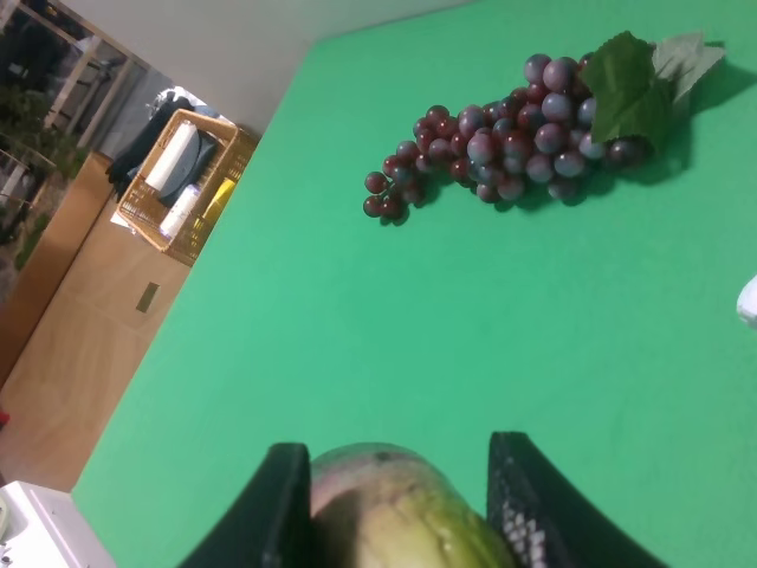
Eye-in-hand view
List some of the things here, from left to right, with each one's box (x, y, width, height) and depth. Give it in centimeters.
white object: [0, 482, 117, 86]; 71.2 cm
wicker basket: [118, 110, 139, 156]; 148.9 cm
white object: [145, 122, 53, 70]; 146.1 cm
white object: [160, 185, 41, 54]; 132.0 cm
purple grape bunch: [363, 53, 288, 167]; 43.7 cm
white object: [737, 277, 20, 52]; 30.1 cm

